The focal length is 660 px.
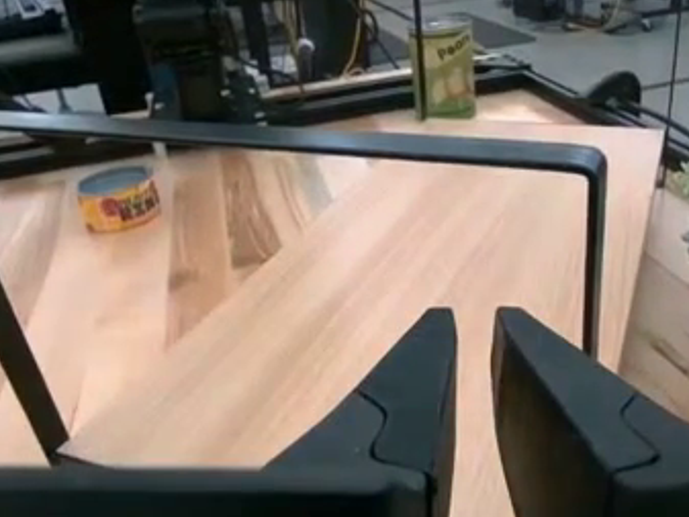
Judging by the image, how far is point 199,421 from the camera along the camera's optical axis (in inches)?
10.26

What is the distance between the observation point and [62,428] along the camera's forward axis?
10.79 inches

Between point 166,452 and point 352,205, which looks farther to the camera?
point 352,205

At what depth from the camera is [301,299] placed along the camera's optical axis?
32.5 centimetres

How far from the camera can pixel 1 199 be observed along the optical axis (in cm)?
62.8

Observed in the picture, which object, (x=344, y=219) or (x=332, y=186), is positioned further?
(x=332, y=186)

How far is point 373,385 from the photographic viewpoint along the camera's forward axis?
0.078 m

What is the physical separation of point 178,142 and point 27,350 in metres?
0.125

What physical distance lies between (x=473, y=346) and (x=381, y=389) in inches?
8.06

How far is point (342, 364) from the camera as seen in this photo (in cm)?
27.7

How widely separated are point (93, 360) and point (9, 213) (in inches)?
10.83

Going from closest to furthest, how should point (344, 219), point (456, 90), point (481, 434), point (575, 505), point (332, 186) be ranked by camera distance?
point (575, 505) < point (481, 434) < point (344, 219) < point (332, 186) < point (456, 90)

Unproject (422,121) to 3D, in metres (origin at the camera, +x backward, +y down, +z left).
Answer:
(-0.681, -0.143, -0.082)

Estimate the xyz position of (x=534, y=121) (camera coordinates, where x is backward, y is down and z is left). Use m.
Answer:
(-0.647, -0.138, -0.192)

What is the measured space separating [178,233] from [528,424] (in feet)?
1.493

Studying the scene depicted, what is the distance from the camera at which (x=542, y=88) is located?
2.300 ft

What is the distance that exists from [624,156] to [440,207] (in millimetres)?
143

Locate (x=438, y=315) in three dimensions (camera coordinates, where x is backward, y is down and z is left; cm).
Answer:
(-10.2, 0.9, -1.5)

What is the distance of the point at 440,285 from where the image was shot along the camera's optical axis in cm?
31.7

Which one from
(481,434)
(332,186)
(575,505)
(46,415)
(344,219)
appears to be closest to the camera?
(575,505)

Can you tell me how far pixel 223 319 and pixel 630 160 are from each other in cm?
28.2

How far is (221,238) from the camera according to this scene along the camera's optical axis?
0.496 m

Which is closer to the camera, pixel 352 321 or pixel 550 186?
pixel 352 321
